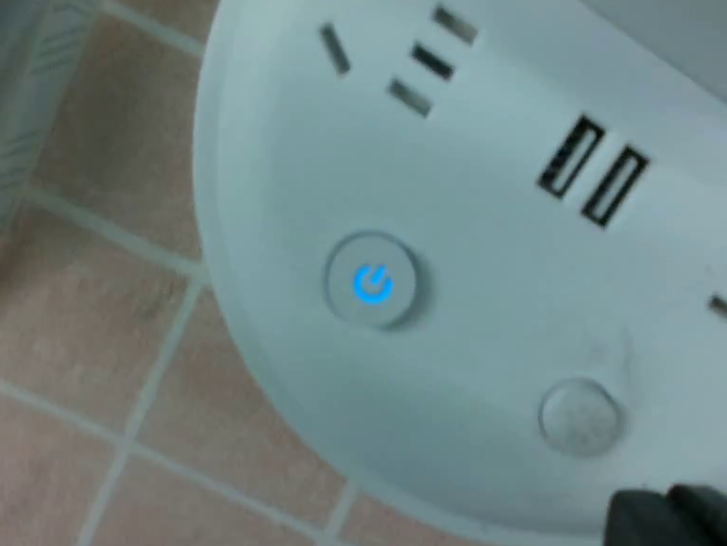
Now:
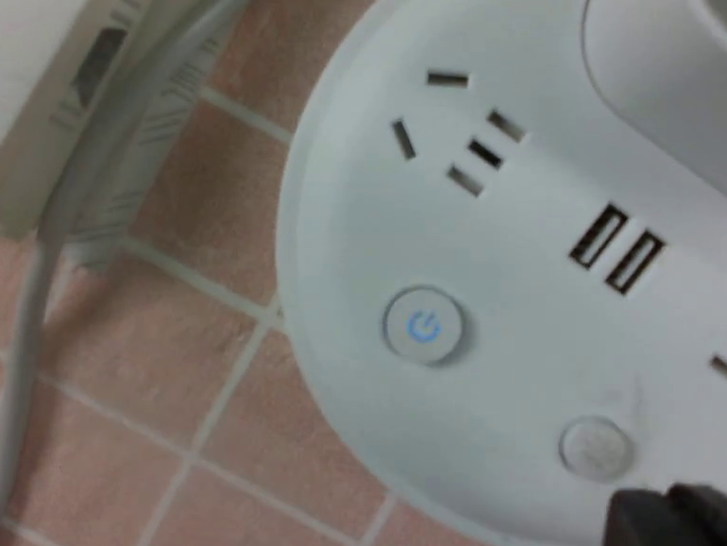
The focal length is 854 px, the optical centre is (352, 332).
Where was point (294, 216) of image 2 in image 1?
[211, 155]
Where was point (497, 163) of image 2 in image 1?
[446, 73]
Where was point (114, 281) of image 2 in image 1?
[22, 247]
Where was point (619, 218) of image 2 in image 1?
[595, 133]
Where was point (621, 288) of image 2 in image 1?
[601, 219]
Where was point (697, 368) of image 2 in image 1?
[693, 312]
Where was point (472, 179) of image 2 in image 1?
[419, 95]
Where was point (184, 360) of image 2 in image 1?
[109, 334]
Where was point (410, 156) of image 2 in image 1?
[344, 70]
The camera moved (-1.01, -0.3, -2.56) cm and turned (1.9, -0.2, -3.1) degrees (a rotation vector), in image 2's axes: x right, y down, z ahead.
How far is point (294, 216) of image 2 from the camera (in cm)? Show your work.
In image 1: (211, 155)
Lens distortion: small
Corrected for the turn = (211, 155) rotated by (-1.9, 0.2, 3.1) degrees = (224, 177)
Disparity in x = 224 − 294 = -70 px
Pixels from centre = 224 − 352 = -128 px
Depth = (focal length × move right − pixels from centre × move ahead) ÷ disparity = (854 × (-1.01) − (-128) × (-2.56)) ÷ (-70) = (-862.54 − 327.68) ÷ (-70) = -1190.22 ÷ (-70) = 17.0 cm
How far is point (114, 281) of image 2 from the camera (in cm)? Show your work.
In image 1: (22, 247)
Lens distortion: small
Corrected for the turn = (22, 247) rotated by (-1.9, 0.2, 3.1) degrees = (31, 258)
Disparity in x = 31 − 114 = -83 px
Pixels from centre = 31 − 352 = -321 px
Depth = (focal length × move right − pixels from centre × move ahead) ÷ disparity = (854 × (-1.01) − (-321) × (-2.56)) ÷ (-83) = (-862.54 − 821.76) ÷ (-83) = -1684.3 ÷ (-83) = 20.3 cm
